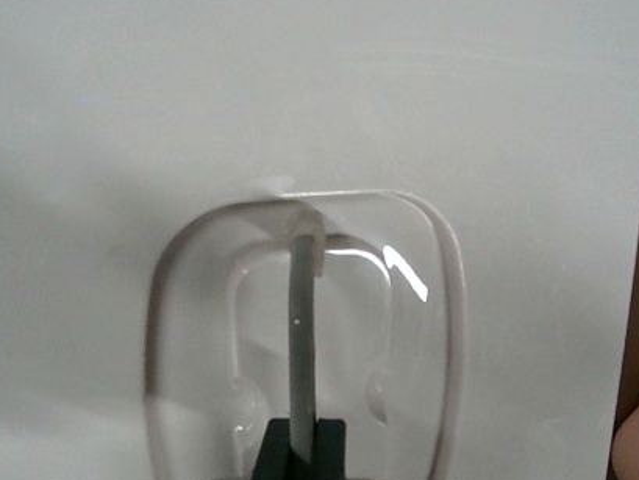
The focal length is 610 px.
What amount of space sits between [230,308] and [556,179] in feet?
0.36

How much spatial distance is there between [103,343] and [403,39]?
12.0 centimetres

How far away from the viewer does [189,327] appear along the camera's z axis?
17.6cm

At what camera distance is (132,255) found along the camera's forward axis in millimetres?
168

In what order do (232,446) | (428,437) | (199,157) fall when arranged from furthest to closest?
(428,437) > (232,446) > (199,157)

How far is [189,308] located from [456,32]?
11.0 centimetres

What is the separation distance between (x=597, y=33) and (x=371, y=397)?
13.3cm

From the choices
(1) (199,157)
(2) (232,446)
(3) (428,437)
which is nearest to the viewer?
(1) (199,157)

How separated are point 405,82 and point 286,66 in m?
0.03

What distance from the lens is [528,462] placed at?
216 millimetres

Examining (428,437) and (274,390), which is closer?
(274,390)

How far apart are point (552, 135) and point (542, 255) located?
0.04 m

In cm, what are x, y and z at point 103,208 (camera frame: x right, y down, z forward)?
(-5.7, -0.8, 16.2)

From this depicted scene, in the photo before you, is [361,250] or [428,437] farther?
[428,437]

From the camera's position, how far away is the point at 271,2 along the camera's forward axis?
16.0 cm

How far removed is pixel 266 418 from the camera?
18.3 cm

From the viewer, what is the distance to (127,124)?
158mm

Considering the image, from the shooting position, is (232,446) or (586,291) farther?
(586,291)

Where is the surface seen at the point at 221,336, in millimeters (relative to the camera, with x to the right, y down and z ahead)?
(-29, 28, 178)

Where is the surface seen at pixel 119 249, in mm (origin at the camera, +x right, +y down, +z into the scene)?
(-54, 3, 167)

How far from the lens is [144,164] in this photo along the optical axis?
16.1cm

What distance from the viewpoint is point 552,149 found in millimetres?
189

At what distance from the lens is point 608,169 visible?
19.5 cm
